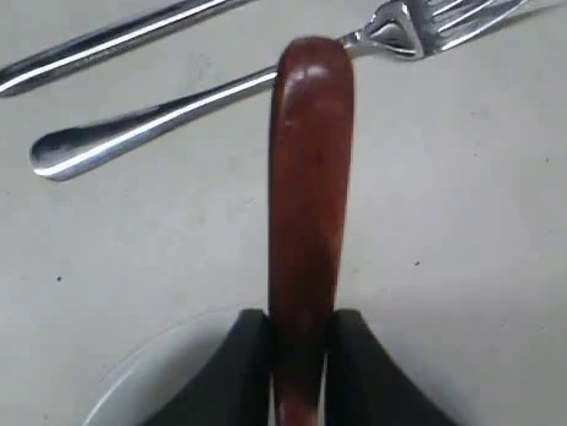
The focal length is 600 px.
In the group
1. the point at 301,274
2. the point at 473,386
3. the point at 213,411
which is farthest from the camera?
the point at 473,386

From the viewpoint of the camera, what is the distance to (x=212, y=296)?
223mm

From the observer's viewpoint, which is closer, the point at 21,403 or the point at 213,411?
the point at 213,411

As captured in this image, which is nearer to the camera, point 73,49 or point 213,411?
point 213,411

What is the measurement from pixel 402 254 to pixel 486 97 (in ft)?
0.217

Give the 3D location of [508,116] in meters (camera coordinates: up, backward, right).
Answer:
(0.035, -0.222, 0.083)

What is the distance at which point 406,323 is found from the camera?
0.709 ft

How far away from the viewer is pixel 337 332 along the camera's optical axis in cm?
10.5

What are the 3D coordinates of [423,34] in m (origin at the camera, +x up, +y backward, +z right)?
(0.067, -0.227, 0.053)

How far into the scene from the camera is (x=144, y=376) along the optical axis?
177mm

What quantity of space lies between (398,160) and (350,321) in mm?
124

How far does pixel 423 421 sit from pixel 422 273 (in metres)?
0.144

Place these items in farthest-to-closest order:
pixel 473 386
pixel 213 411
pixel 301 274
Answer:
pixel 473 386, pixel 301 274, pixel 213 411

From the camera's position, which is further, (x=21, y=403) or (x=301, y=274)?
(x=21, y=403)

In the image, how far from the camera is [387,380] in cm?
8.9

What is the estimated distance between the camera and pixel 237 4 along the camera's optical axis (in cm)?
23.8

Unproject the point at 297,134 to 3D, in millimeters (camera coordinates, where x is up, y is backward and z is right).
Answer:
(12, -89, 2)

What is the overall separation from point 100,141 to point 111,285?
0.056m

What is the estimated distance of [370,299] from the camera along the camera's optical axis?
218mm

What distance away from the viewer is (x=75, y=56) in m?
0.238

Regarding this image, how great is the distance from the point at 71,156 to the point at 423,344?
150 millimetres

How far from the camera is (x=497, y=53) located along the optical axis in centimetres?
22.5

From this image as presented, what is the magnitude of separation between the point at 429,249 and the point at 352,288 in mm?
31
